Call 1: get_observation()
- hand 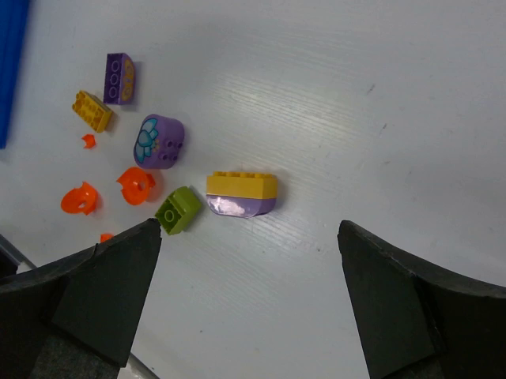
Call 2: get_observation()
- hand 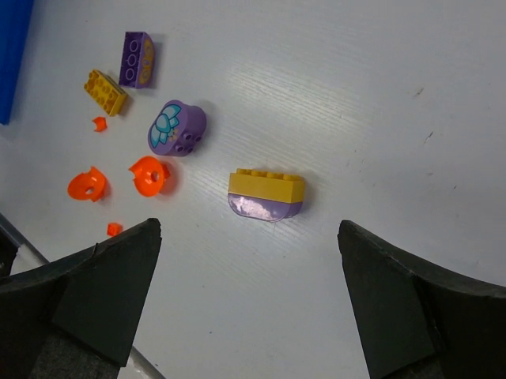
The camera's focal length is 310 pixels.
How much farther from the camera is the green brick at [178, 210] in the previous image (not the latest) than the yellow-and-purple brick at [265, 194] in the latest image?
6.4 centimeters
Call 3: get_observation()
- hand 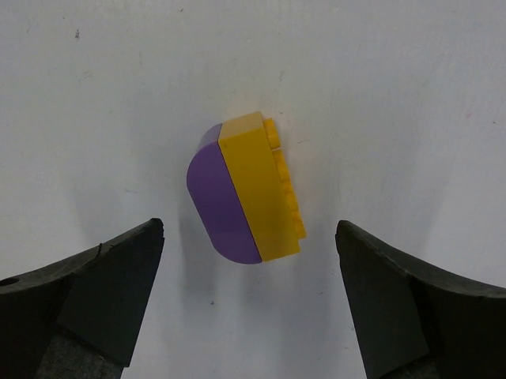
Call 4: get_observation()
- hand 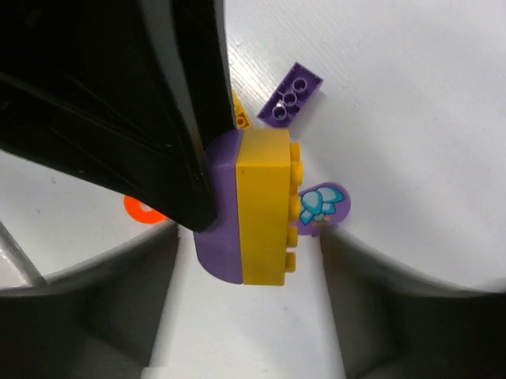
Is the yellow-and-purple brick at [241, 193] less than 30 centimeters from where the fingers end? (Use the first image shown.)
Yes
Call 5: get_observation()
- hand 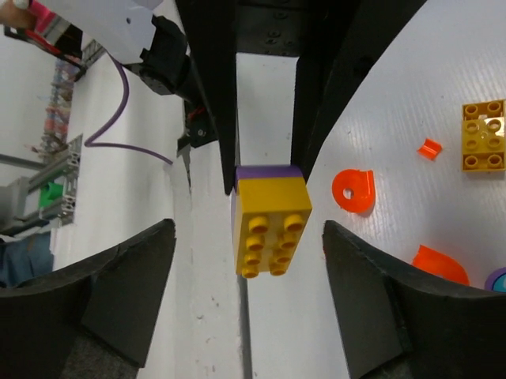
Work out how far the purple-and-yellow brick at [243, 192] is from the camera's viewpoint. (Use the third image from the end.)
13.5 centimeters
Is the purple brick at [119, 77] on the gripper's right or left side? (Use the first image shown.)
Left
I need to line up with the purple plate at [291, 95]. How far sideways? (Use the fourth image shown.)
Right by 3.4 centimeters
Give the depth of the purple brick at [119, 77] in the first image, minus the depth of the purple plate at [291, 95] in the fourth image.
9.0 centimeters
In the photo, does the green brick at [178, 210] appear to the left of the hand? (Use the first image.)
Yes
